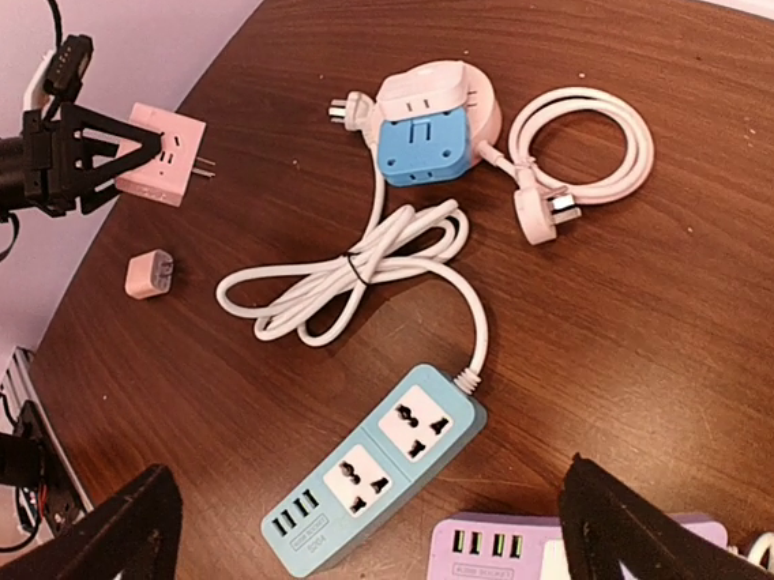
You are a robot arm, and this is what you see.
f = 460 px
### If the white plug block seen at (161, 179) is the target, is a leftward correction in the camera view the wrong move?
no

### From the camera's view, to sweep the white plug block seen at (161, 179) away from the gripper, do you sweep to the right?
no

